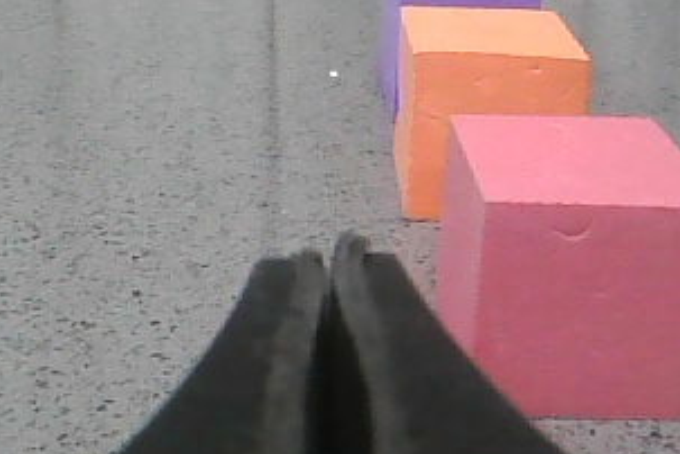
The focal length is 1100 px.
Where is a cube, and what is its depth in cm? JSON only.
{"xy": [584, 230], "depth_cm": 26.4}
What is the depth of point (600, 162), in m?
0.288
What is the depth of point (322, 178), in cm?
42.1
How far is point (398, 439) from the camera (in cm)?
8.0
